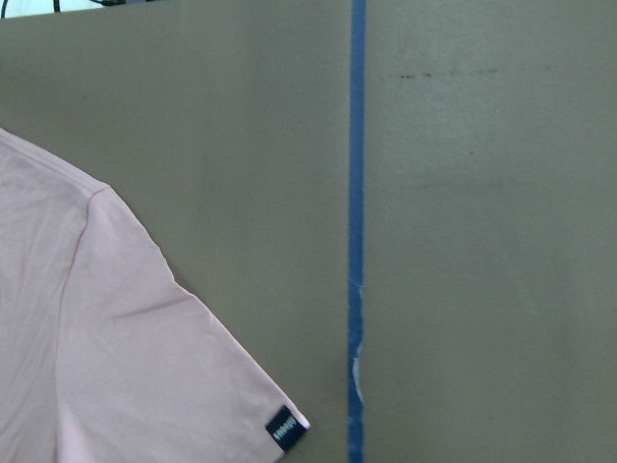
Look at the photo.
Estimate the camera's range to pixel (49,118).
That's 37.3 centimetres.
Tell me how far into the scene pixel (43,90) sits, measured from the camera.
Looks like 37.9 centimetres.
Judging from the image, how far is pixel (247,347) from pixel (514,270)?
17.8 centimetres
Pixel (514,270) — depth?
The camera is 29.4 centimetres from pixel (514,270).
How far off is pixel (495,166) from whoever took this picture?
30.7 centimetres, roughly.
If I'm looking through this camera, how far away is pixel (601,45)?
I'd say 31.0 centimetres.
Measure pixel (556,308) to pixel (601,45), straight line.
Somewhere around 17.7 centimetres.
